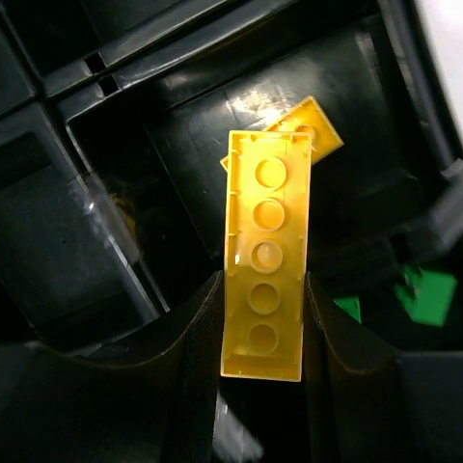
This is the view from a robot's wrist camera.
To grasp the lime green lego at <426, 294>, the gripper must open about 3.5 centimeters.
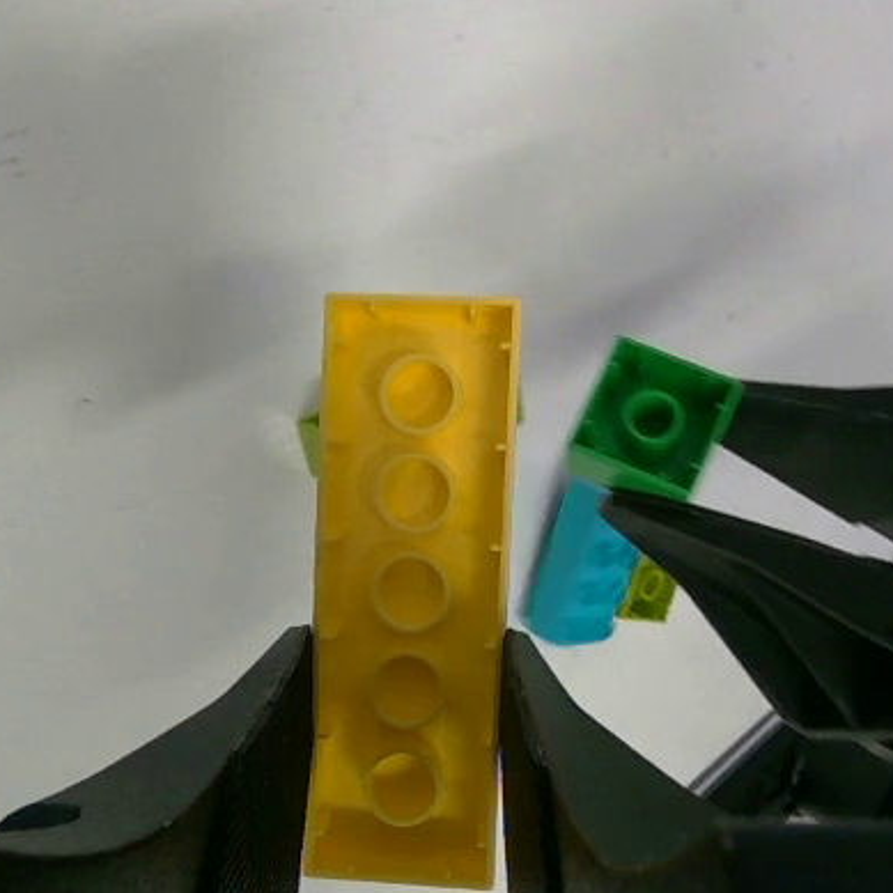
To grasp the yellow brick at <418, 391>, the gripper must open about 2.9 centimeters.
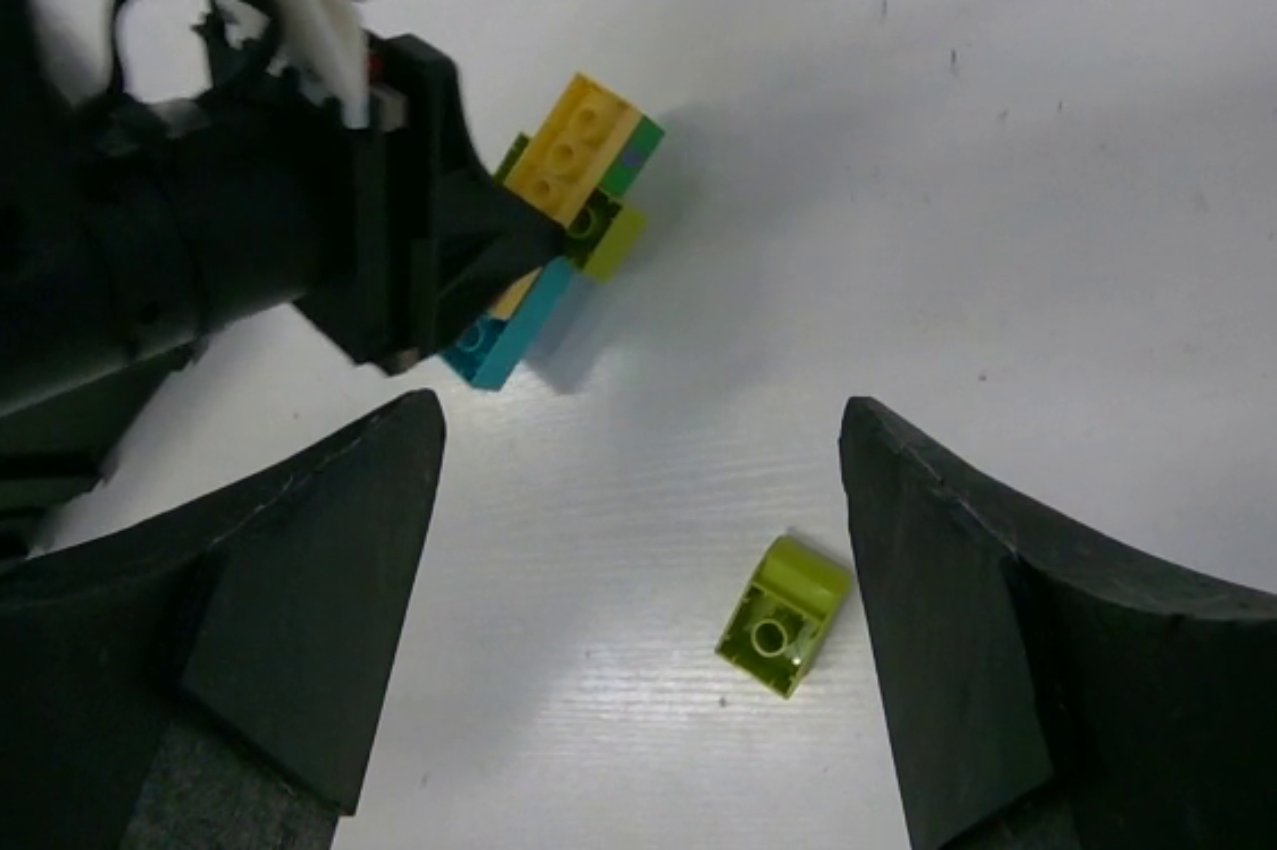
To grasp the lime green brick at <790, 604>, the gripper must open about 3.4 centimeters.
